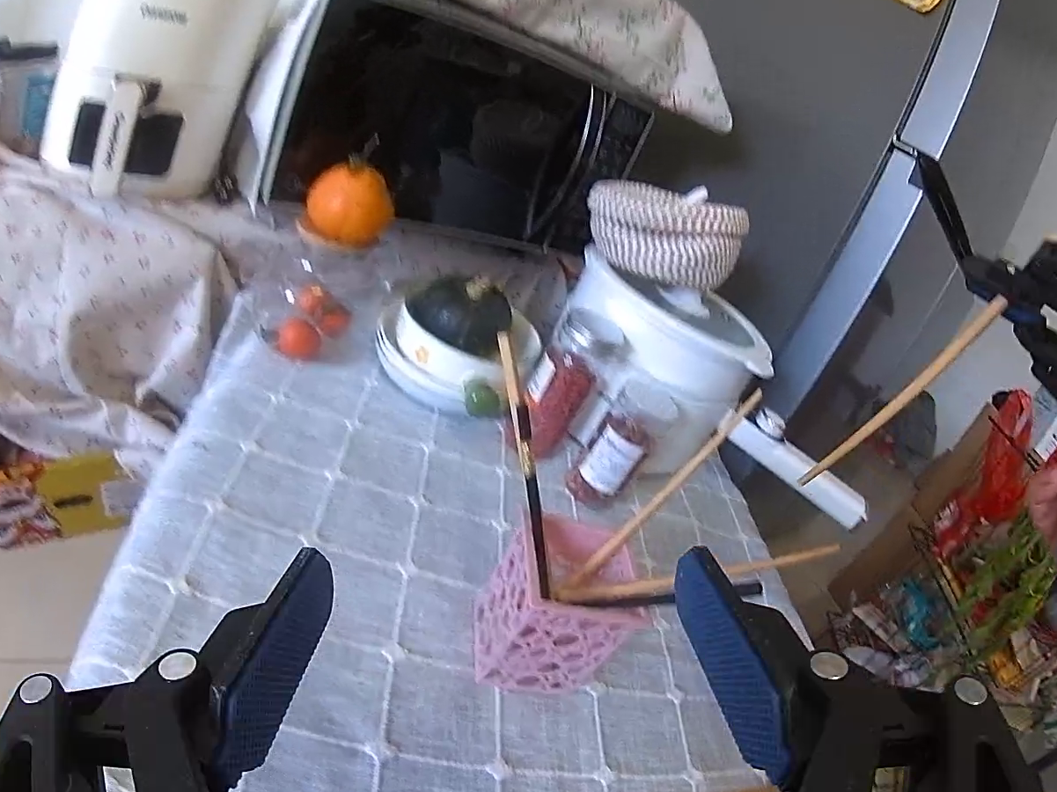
As seen in the photo, which lies farther from the camera: the pink lattice holder or the dark squash? Answer in JSON.
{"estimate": "dark squash"}

How much is the width of the dark squash? In inches, please. Answer in JSON.
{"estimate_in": 3.7}

